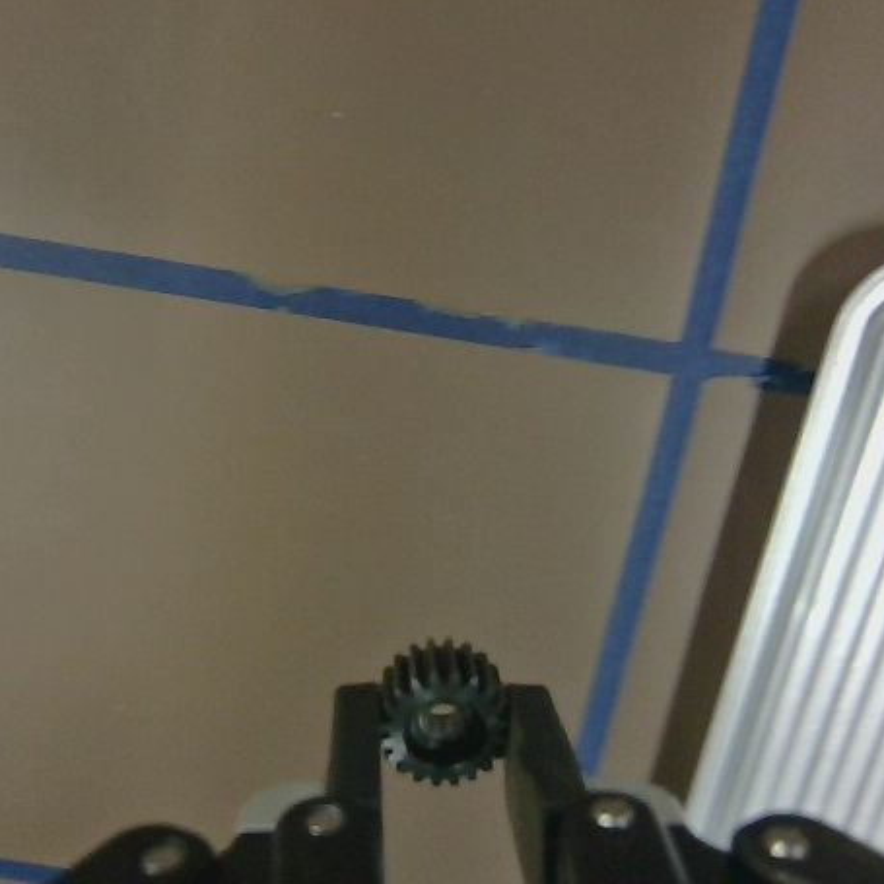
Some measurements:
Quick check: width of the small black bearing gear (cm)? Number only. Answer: 2.0
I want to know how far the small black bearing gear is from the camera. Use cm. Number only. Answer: 14.7
